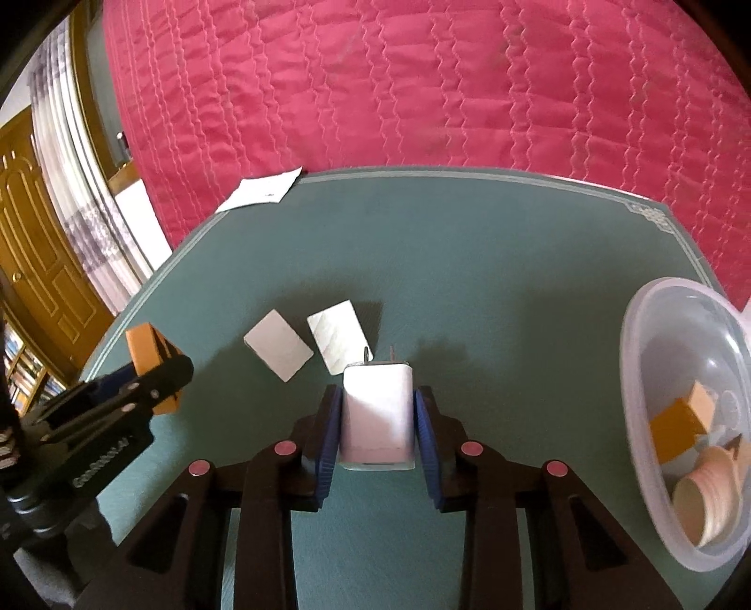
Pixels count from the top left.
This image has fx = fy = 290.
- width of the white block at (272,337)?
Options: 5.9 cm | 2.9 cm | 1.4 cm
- 2.9 cm
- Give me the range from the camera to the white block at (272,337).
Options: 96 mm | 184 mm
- 184 mm
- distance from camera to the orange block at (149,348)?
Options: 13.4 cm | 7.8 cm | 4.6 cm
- 13.4 cm
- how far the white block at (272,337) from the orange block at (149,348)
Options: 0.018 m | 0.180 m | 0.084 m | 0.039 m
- 0.084 m
